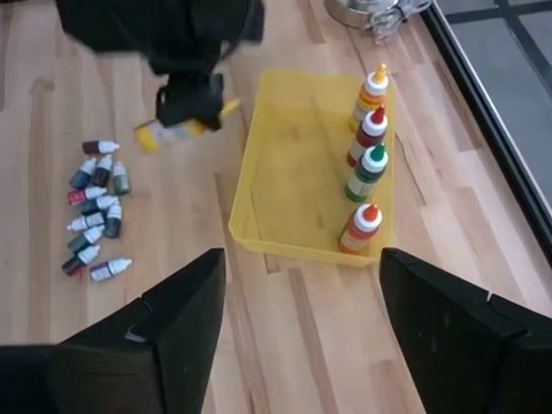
I'd like the distance from the camera to the spot at [122, 323]. It's roughly 0.064 m from the lens.
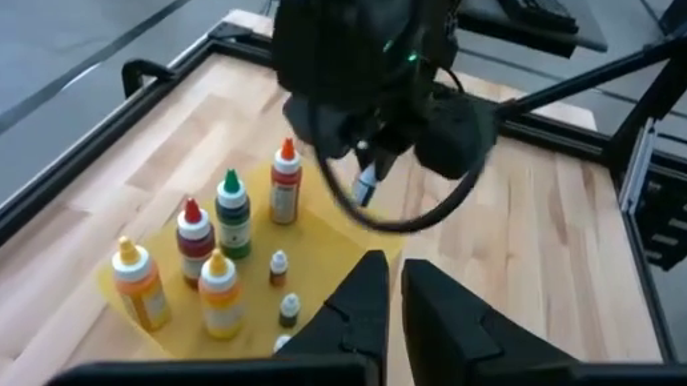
I'd like the distance from the camera to the spot at [187, 273]. It's roughly 0.431 m from the lens.
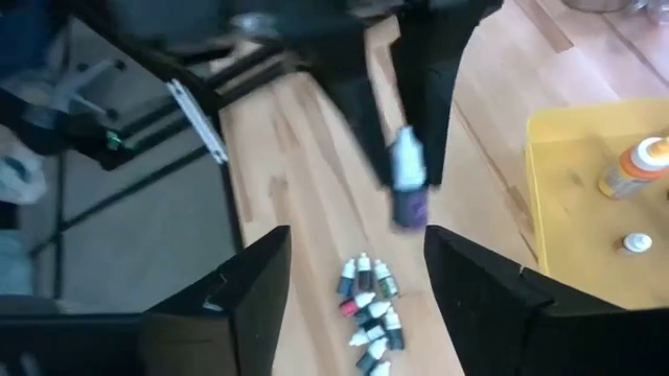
I'd like the distance from the camera to the spot at [595, 36]. It's roughly 0.437 m from the lens.
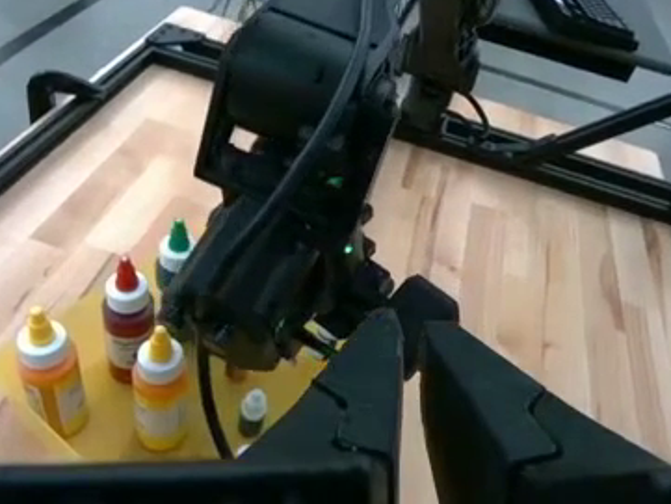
I'd like the distance from the camera to the spot at [168, 175]. It's roughly 0.646 m from the lens.
